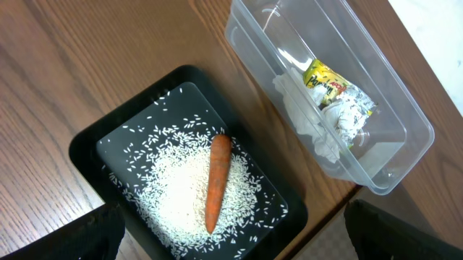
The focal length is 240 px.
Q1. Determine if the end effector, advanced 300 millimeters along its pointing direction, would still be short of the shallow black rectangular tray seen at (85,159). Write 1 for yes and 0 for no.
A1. 0

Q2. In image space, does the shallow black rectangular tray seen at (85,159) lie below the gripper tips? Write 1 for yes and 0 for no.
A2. 0.

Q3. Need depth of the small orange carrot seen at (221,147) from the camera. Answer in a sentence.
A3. From the viewpoint of this photo, the small orange carrot is 311 millimeters away.

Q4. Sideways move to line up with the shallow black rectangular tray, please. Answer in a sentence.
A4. Laterally, the shallow black rectangular tray lies away from the gripper tips by 181 millimeters to the left.

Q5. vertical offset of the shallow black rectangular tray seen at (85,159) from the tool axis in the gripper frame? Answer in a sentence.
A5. The up/down move of the end effector in its own frame that lines it up with the shallow black rectangular tray seen at (85,159) is 86 millimeters down.

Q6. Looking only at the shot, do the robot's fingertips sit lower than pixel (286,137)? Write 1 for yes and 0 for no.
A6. 1.

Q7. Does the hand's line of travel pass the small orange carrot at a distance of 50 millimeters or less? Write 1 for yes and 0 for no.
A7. 0

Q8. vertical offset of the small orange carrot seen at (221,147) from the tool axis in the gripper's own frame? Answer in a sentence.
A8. For the arm to point straight at the small orange carrot seen at (221,147), its up/down shift in the gripper's own frame is 85 millimeters down.

